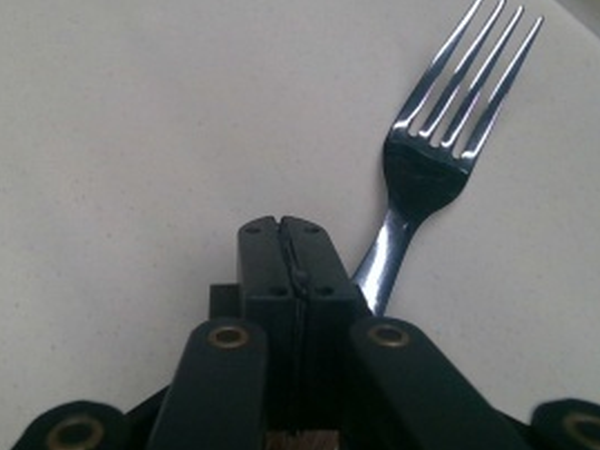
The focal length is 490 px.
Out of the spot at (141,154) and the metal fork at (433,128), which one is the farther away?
The metal fork at (433,128)

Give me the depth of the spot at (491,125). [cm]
Approximately 14.5 centimetres

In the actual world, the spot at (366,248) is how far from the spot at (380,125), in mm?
Approximately 37 millimetres

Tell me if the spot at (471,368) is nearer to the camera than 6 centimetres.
No

